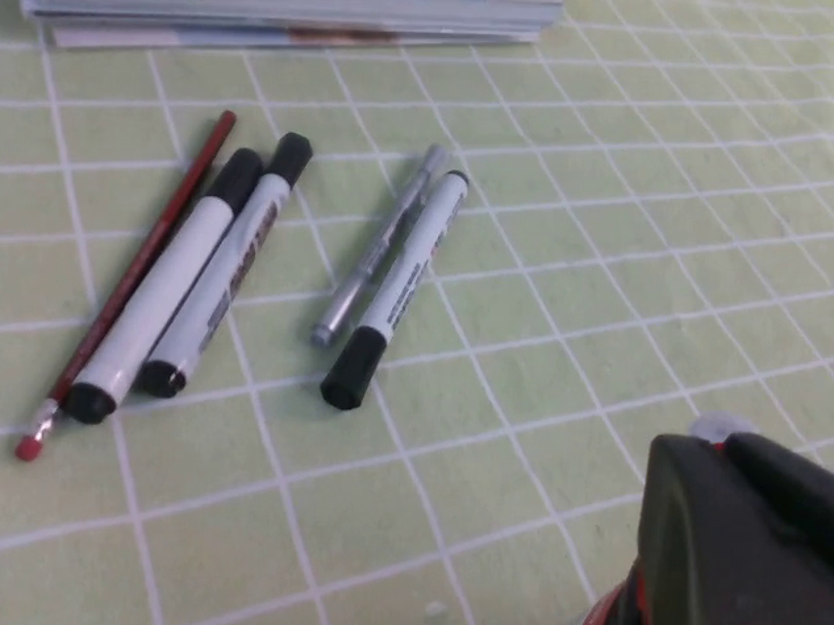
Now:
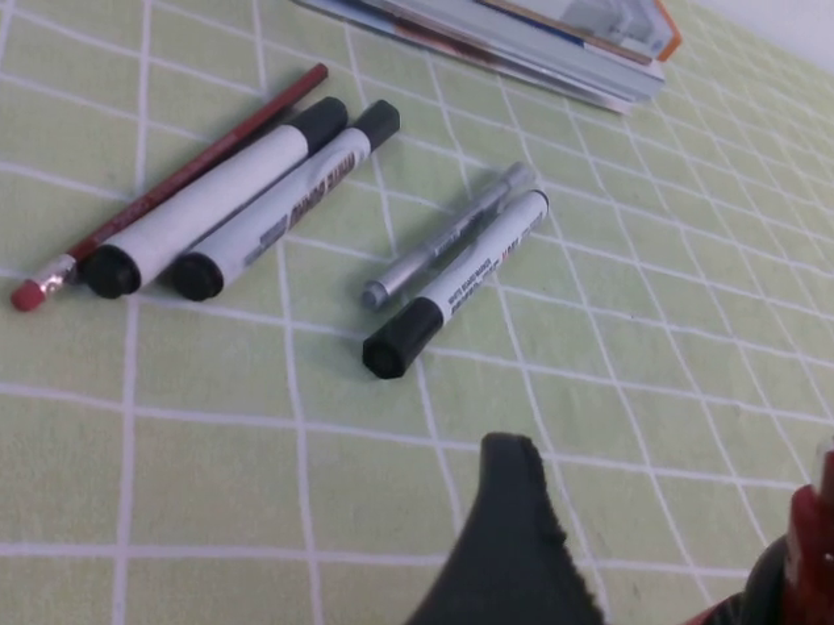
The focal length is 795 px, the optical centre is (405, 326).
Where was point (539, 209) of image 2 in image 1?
[459, 191]
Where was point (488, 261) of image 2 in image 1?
[418, 265]
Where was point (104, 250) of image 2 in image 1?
[77, 388]
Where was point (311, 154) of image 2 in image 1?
[236, 216]
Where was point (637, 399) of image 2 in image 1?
[581, 346]
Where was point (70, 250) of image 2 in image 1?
[51, 391]
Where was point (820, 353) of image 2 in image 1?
[759, 233]
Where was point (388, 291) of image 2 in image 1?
[332, 328]
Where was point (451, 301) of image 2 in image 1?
[390, 320]
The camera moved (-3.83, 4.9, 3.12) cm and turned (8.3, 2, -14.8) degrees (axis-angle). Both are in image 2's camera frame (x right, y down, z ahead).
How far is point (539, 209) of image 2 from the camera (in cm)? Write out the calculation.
In image 1: (459, 191)
Lens distortion: small
Corrected for the turn = (459, 191) rotated by (-8.3, -2, 14.8) degrees = (448, 321)
Shift in y = 321 - 209 = 112 px
Pixels from centre = 321 - 326 = -5 px
Depth = (focal length * move down - pixels from centre * move ahead) / shift = (795 * 4.9 - (-5) * 3.12) / 112 = (3895.5 - (-15.6)) / 112 = 3911.1 / 112 = 34.9 cm
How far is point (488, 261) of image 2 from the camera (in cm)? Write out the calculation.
In image 1: (418, 265)
Lens distortion: small
Corrected for the turn = (418, 265) rotated by (-8.3, -2, 14.8) degrees = (391, 381)
Shift in y = 381 - 261 = 120 px
Pixels from centre = 381 - 326 = 55 px
Depth = (focal length * move down - pixels from centre * move ahead) / shift = (795 * 4.9 - 55 * 3.12) / 120 = (3895.5 - 171.6) / 120 = 3723.9 / 120 = 31.0 cm
